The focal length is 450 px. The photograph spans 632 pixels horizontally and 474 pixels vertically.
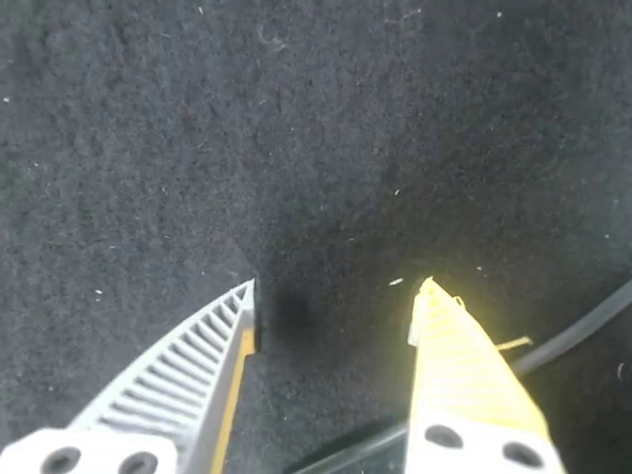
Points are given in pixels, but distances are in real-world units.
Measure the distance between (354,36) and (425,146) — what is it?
0.036 metres

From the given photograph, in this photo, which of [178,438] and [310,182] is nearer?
[178,438]

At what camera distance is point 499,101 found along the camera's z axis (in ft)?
0.407

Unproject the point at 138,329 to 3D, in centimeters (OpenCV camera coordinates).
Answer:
(-4.7, 2.8, 12.8)

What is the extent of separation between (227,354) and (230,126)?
0.064 metres

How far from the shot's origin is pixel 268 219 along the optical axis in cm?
12.7

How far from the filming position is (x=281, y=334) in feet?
0.418

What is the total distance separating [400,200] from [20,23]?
119mm

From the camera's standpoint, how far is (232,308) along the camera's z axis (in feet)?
0.371

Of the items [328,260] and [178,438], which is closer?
[178,438]

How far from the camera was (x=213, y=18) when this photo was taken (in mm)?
125

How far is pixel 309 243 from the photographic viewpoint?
127mm

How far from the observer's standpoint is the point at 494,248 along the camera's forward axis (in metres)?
0.125

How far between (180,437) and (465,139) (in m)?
0.101

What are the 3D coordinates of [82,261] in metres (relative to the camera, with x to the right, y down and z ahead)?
(-0.063, 0.009, 0.128)

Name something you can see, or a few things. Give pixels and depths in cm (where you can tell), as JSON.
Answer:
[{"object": "black cable", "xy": [578, 335]}, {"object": "black cloth", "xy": [198, 118], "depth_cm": 12.6}]

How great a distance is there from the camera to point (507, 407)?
0.247 feet
